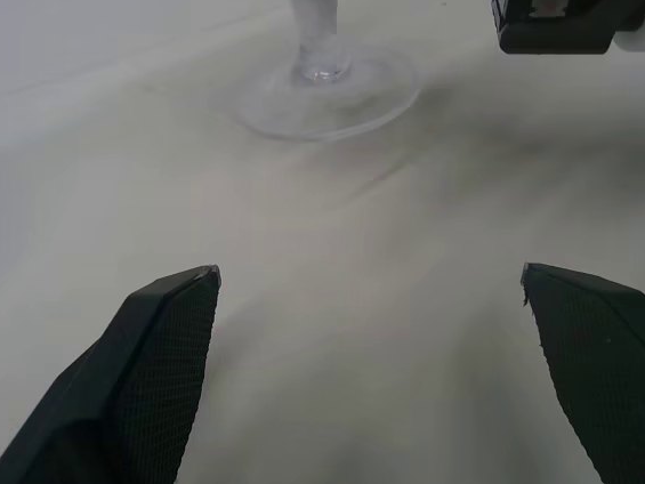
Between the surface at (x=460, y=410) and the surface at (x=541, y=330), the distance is 3.4 centimetres.
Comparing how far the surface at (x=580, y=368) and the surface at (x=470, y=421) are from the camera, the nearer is the surface at (x=580, y=368).
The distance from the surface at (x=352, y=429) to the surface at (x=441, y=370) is 3.1 centimetres.
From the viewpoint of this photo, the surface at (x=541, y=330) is 9.6 centimetres away.
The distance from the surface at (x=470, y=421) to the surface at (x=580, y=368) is 4.2 centimetres.
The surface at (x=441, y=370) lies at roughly 12.6 centimetres from the camera.
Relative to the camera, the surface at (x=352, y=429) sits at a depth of 11.3 centimetres.
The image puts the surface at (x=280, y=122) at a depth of 21.3 centimetres.
